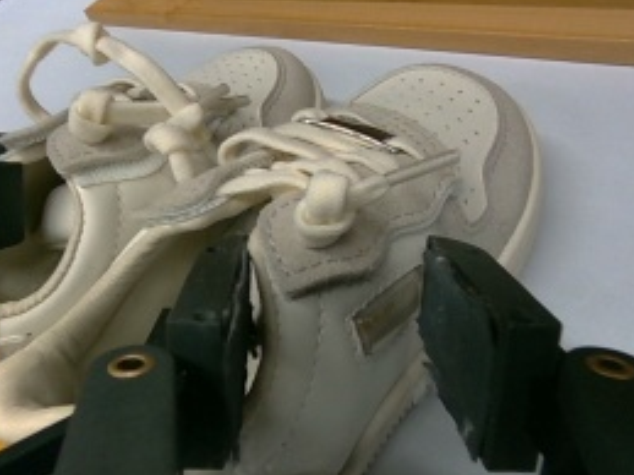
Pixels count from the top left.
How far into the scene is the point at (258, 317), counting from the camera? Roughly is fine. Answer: 9cm.
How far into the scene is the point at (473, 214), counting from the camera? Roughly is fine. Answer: 13cm.
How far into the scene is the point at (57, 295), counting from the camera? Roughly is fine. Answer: 10cm.
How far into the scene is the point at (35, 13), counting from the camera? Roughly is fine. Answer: 39cm.
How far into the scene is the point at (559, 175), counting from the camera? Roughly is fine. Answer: 17cm.
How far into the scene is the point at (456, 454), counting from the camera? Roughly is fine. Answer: 13cm.
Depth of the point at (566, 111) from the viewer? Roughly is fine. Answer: 19cm.
